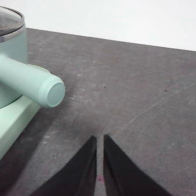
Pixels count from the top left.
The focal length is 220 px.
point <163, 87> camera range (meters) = 0.464
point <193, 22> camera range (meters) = 0.643
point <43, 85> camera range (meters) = 0.193
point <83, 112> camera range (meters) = 0.368
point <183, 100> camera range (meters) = 0.424
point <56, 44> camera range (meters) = 0.634
